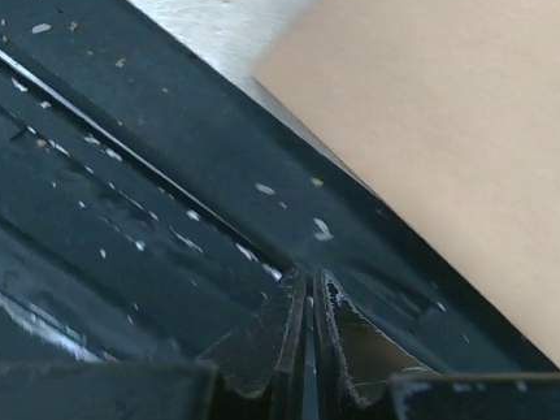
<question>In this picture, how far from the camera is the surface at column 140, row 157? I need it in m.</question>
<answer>I'd say 0.171 meters.</answer>
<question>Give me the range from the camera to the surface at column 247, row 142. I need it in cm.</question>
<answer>About 16.9 centimeters.</answer>
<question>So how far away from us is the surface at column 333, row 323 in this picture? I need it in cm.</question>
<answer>The camera is 9.8 centimeters from the surface at column 333, row 323.</answer>
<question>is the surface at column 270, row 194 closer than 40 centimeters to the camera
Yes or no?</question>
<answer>Yes.</answer>
